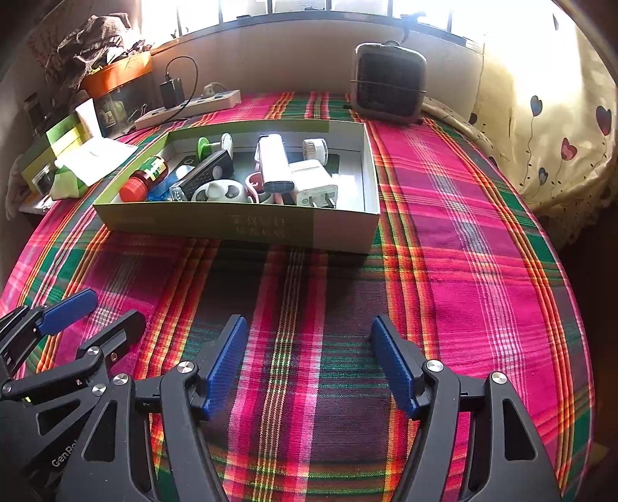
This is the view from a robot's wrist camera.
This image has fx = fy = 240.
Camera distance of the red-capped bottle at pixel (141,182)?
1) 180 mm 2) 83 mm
1
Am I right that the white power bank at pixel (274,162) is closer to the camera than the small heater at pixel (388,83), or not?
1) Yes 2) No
1
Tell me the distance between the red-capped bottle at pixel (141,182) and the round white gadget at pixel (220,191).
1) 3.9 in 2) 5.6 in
1
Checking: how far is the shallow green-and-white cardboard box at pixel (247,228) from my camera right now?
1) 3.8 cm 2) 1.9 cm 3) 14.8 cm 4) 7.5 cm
3
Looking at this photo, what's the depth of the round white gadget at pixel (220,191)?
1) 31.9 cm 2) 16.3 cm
2
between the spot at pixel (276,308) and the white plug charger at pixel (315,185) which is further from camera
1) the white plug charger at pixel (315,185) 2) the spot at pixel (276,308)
1
